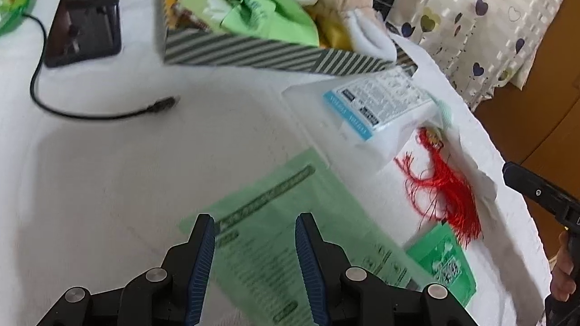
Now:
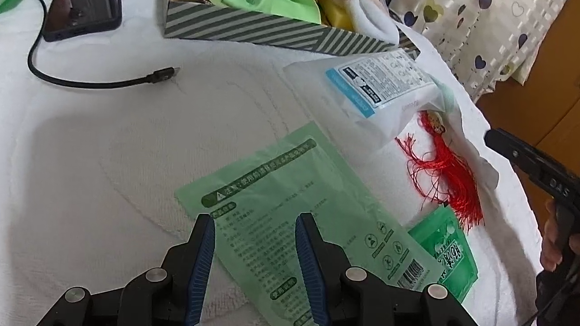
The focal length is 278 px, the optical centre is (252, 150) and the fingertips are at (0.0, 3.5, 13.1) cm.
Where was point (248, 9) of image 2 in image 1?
[246, 34]
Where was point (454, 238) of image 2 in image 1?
[452, 254]
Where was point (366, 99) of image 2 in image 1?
[364, 122]
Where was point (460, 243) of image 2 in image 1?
[458, 259]
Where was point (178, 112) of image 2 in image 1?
[180, 143]
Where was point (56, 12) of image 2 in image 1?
[55, 34]
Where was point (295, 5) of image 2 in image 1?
[292, 25]
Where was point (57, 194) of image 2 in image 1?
[63, 226]
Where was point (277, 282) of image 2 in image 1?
[279, 306]
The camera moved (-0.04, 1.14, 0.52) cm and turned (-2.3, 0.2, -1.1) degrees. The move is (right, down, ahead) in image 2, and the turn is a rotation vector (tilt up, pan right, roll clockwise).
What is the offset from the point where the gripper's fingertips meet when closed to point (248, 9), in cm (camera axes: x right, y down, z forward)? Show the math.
Match in image 1: (246, 34)
Lens distortion: too large to triangulate
Depth by eye ≈ 22.5 cm
Right of the camera ≈ -0.4 cm
Down from the camera ≈ -12.6 cm
From the fingertips = (right, down, depth) - fingertips = (-0.4, -12.6, 22.5) - (0.0, 3.5, 13.1) = (-0.4, -16.1, 9.4) cm
Between the fingers? no
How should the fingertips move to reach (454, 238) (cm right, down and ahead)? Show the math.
Match in image 1: (452, 254)
Lens distortion: too large to triangulate
Depth by eye ≈ 17.2 cm
Right of the camera ≈ 16.2 cm
Down from the camera ≈ 7.1 cm
From the fingertips = (right, down, depth) - fingertips = (16.2, 7.1, 17.2) - (0.0, 3.5, 13.1) = (16.2, 3.6, 4.1) cm
Between the fingers? no
